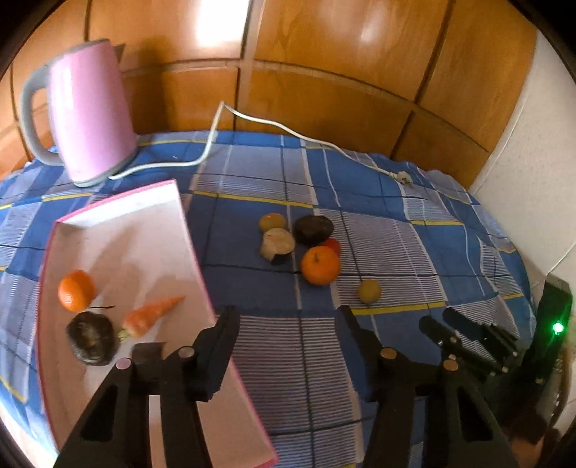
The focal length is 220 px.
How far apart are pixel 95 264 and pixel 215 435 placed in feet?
0.676

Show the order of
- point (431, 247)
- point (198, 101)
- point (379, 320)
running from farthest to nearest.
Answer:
point (198, 101)
point (431, 247)
point (379, 320)

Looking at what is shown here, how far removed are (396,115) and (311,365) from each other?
52.1 centimetres

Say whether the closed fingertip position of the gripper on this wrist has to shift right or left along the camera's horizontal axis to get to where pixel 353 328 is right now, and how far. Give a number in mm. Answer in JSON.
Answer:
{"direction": "right", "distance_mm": 31}

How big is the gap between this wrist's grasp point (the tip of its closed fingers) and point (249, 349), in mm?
68

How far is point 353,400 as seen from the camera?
152 millimetres

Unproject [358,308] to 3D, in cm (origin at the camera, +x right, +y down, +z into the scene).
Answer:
(7.6, 6.0, 21.6)

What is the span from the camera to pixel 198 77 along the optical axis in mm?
308

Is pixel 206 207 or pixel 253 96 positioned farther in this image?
pixel 253 96

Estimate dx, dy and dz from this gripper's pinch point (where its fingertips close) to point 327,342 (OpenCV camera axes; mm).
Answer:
(37, 48, 55)

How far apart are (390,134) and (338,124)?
0.136m

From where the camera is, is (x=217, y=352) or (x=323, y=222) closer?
(x=217, y=352)

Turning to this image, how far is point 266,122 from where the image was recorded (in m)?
0.355

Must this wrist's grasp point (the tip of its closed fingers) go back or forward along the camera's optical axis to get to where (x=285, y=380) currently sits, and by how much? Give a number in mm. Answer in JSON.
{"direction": "forward", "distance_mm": 27}

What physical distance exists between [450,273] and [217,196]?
364 mm

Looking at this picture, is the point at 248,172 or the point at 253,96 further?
the point at 253,96

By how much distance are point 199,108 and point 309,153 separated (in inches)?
9.80

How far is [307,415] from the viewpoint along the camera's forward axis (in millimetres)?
139

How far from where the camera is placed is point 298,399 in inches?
5.83

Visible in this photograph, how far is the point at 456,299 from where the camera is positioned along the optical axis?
24.7 centimetres

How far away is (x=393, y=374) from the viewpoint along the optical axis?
0.207 feet

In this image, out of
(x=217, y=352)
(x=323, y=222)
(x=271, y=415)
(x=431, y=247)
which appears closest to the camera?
(x=217, y=352)

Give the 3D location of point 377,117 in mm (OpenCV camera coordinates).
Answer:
(206, -301, 400)

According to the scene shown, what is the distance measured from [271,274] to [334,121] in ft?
1.245

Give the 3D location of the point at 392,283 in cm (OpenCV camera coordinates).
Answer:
(13.0, 3.9, 24.5)

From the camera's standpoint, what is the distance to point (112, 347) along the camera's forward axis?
12.6 cm

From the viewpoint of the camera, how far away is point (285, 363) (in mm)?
168
